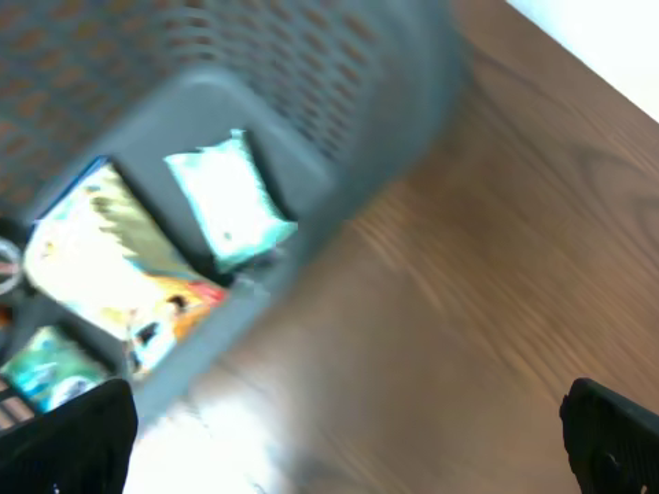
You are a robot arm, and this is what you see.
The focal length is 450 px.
which way to nudge the arm for the pale teal packet at (228, 201), left or right -> left
Measured only along the gripper's pointing direction, how far away from the fingertips is the yellow-and-white packet at (110, 261)? I need it in meters. -> 0.26 meters
Estimate how much forward motion is left before the fingertips come level with the pale teal packet at (228, 201). I need it in meters. -> 0.33 meters
teleop check: sideways distance from claw to the yellow-and-white packet at (110, 261)? I need it in meters. -> left 0.20 meters
